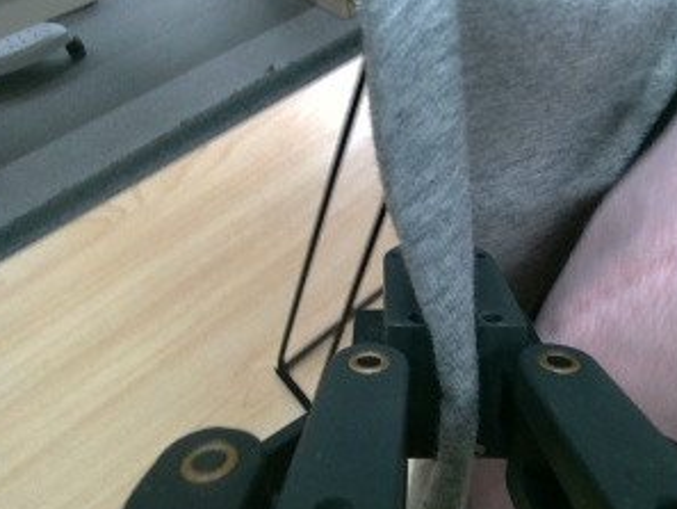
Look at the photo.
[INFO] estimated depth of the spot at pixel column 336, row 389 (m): 0.067
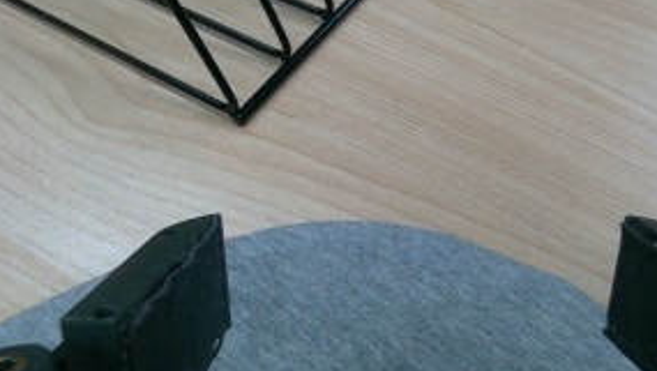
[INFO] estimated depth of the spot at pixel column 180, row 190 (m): 0.171
